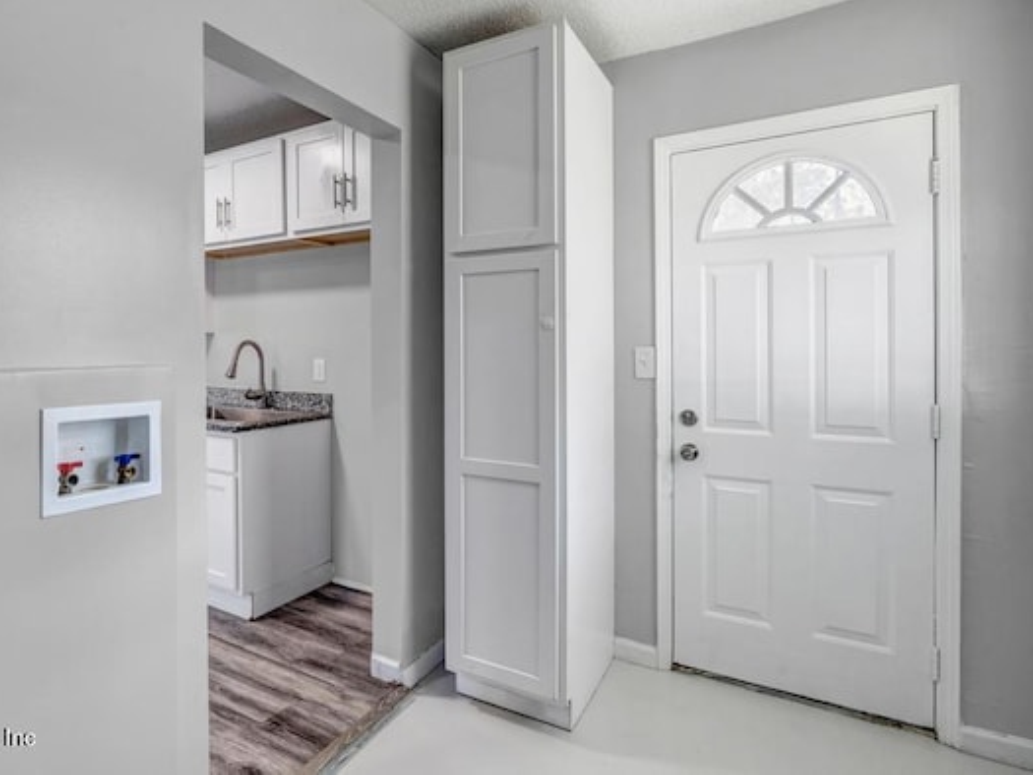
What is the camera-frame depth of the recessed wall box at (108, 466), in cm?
122.0
